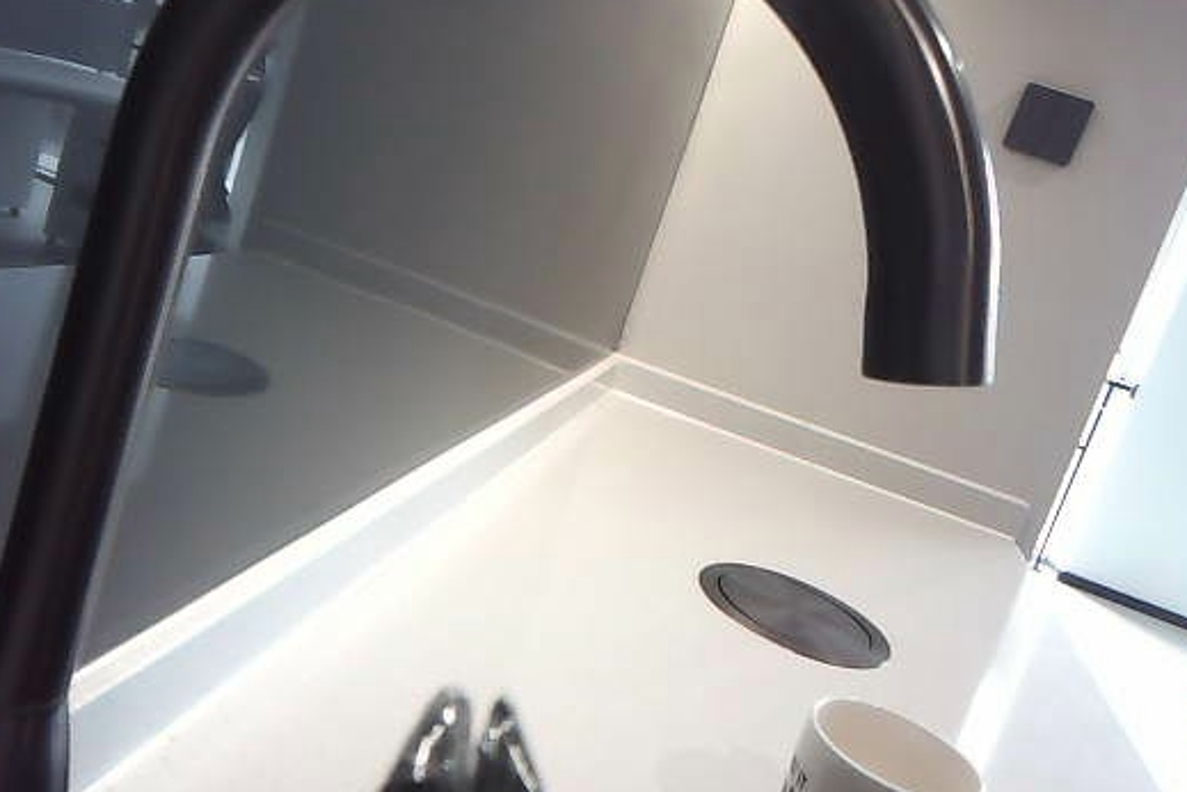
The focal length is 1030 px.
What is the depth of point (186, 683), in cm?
50.9
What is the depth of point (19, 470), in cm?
38.1
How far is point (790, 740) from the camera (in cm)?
67.2
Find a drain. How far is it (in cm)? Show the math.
Pixel: (774, 605)
Opposite edges: (705, 570), (887, 661)
Size in pixels = sqrt((887 - 705)**2 + (661 - 570)**2) = 203 px
True size ~ 16.4 cm
Depth = focal length * true size / size in pixels = 1030 * 16.4 / 203 = 83.2 cm
